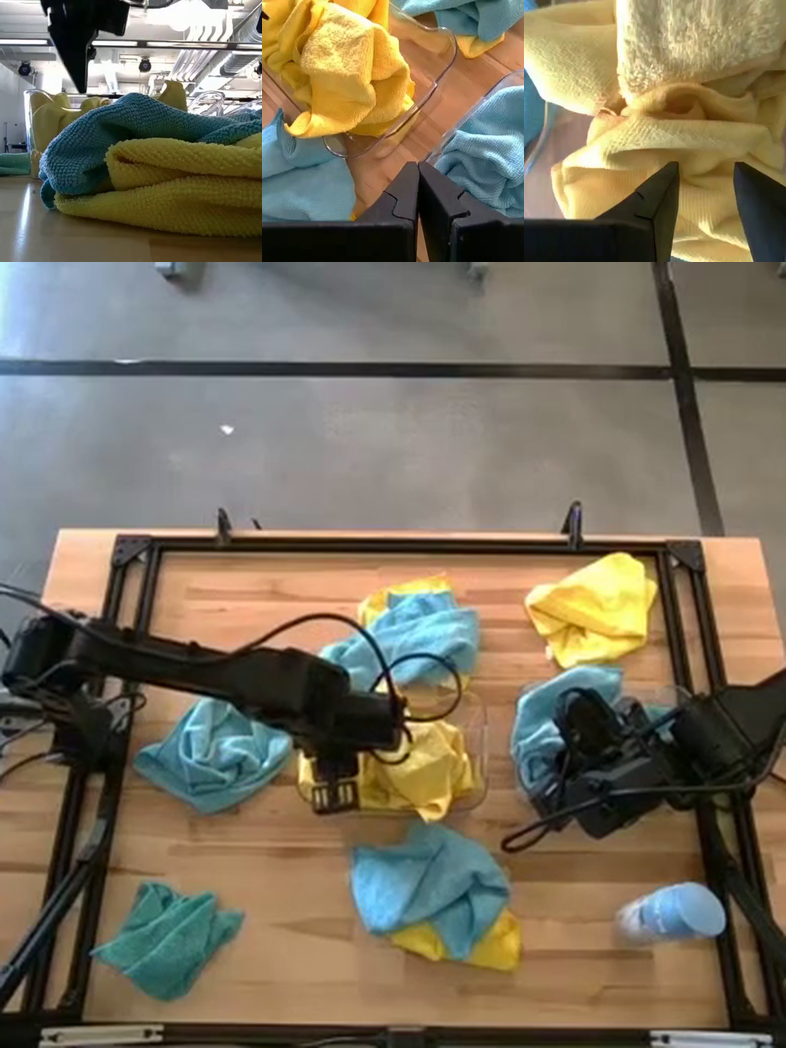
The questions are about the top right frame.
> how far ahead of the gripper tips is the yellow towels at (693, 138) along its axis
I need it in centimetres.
Roughly 1.2 centimetres.
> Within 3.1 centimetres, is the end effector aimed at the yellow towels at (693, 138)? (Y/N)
Y.
